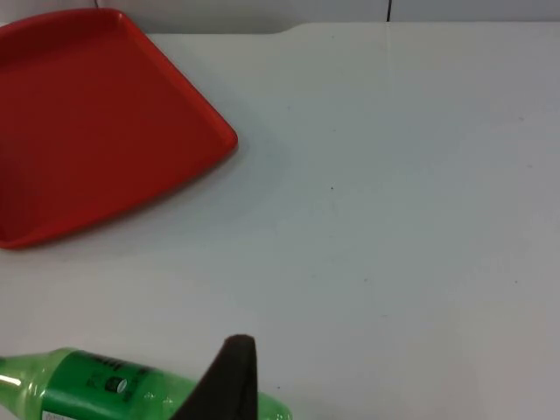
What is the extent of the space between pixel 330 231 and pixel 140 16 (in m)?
0.45

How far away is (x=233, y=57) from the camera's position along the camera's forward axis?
2.240ft

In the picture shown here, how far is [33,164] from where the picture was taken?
0.57 m

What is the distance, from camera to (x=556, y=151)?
0.55 meters

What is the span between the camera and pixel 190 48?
70.1cm

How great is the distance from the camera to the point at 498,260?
1.519 ft

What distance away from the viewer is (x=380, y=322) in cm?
43.0

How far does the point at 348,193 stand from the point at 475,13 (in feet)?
1.19

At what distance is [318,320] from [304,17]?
1.526 feet

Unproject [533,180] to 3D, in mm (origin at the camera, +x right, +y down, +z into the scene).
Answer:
(246, -43, 522)

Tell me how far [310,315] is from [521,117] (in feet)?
1.10

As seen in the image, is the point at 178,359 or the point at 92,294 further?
the point at 92,294

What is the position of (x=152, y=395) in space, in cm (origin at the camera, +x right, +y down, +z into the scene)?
(-8.3, 11.1, 35.1)

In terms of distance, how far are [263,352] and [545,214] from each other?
28.9 centimetres

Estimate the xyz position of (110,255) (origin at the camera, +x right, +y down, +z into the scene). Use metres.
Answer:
(-0.153, 0.028, 0.486)

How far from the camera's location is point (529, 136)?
56.2 cm

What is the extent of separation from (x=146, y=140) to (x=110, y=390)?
1.018ft

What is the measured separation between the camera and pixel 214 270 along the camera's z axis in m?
0.47

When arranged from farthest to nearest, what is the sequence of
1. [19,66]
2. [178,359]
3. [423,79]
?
[19,66]
[423,79]
[178,359]

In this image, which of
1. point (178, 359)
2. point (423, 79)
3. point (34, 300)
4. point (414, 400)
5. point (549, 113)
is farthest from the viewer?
point (423, 79)

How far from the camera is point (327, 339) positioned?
1.384 ft

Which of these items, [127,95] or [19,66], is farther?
[19,66]

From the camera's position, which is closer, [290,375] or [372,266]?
[290,375]
